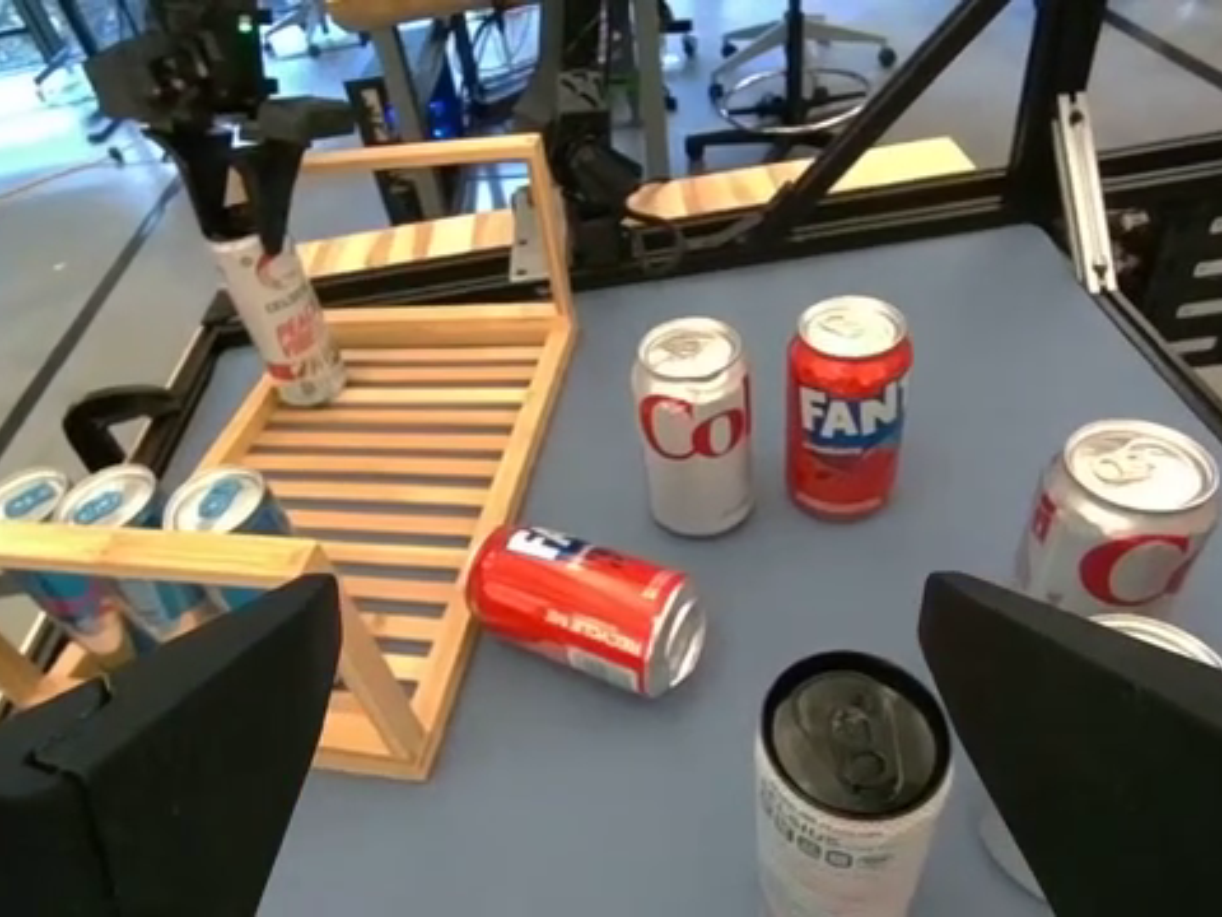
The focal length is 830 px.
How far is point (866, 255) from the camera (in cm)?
69.6
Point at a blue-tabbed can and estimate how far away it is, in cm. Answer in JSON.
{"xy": [222, 500], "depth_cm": 37.3}
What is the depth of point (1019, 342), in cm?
58.4
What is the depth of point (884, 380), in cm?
41.9
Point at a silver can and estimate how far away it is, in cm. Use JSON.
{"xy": [1126, 500], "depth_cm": 33.1}
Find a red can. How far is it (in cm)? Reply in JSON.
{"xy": [849, 345], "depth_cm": 42.1}
